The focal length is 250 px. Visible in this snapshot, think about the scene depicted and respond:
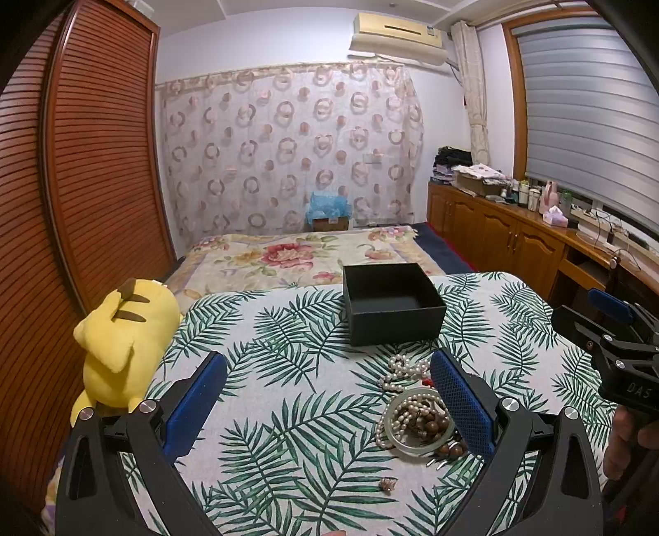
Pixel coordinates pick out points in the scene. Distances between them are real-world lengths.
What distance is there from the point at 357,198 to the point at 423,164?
74.1 centimetres

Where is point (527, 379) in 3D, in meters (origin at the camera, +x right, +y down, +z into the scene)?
(0.266, 0.132, 0.243)

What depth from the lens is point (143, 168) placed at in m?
0.890

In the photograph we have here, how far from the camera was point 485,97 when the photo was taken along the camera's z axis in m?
1.497

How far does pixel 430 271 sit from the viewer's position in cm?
111.3

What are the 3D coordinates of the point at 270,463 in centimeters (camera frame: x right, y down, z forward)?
(-5.6, 17.5, 19.2)

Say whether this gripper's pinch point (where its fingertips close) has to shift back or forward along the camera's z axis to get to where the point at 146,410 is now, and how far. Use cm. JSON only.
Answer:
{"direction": "back", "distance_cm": 7.3}

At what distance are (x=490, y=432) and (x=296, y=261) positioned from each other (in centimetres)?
121.0

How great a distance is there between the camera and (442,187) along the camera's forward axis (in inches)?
78.89

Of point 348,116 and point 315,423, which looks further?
point 348,116

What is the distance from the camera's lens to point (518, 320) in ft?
1.132

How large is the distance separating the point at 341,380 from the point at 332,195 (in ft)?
6.803

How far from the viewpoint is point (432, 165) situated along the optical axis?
2.136 m

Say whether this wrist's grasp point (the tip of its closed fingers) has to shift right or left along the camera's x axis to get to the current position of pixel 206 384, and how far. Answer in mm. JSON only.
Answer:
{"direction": "left", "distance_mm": 49}

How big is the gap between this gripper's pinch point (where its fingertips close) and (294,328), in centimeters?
25.0

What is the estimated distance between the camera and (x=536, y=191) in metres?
1.239

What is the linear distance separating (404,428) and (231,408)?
18.9cm

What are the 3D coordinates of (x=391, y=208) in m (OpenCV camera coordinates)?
(0.584, -0.671, 2.258)

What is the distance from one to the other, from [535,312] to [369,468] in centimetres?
40.5

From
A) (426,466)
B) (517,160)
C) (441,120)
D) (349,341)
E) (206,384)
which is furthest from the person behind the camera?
(441,120)

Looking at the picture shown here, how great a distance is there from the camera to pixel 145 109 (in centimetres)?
78.4

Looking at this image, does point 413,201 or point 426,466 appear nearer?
point 426,466

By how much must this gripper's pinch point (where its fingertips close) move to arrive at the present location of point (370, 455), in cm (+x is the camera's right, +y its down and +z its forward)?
(4.0, 13.3, 6.9)

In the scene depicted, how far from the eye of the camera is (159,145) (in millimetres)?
1624

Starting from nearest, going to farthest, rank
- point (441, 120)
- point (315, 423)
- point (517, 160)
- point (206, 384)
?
point (206, 384) < point (315, 423) < point (517, 160) < point (441, 120)

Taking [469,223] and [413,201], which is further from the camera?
[413,201]

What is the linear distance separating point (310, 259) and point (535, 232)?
51.55 inches
